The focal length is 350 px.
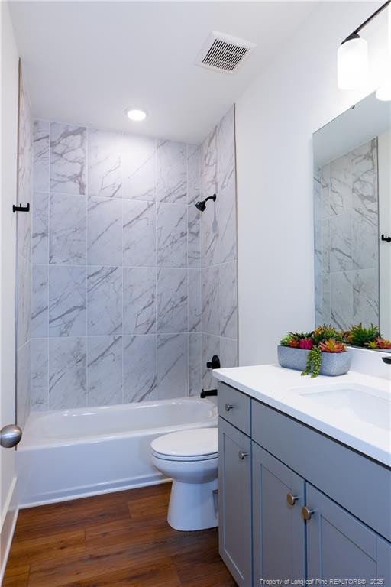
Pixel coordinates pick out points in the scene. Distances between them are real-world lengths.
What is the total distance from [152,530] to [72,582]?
1.50 feet

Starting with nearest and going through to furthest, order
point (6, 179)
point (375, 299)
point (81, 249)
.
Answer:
1. point (375, 299)
2. point (6, 179)
3. point (81, 249)

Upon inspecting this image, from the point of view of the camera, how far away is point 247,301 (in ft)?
7.72

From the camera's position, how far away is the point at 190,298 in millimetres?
3189

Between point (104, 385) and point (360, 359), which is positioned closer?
point (360, 359)

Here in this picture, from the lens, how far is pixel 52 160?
2787 mm

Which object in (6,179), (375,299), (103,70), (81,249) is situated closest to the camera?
(375,299)

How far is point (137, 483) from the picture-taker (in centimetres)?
230

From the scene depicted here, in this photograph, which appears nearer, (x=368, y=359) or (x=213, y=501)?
(x=368, y=359)

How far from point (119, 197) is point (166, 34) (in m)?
1.35

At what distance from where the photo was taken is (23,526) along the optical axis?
1.89 meters

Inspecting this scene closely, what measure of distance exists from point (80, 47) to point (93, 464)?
97.3 inches

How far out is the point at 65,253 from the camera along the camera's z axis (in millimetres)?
2807

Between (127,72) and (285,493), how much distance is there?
2.38 m

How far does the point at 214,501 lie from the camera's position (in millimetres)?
1882

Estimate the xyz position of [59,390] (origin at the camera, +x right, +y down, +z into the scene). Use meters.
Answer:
(-1.09, 0.77, 2.78)

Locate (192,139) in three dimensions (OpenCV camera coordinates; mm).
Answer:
(-31, -1385, 3133)

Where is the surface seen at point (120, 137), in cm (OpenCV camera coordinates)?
(-64, -133, 298)

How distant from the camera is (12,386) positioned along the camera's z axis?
1.89m

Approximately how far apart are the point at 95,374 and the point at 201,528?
1.48 m

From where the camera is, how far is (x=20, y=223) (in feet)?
7.02

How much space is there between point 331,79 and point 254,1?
20.5 inches
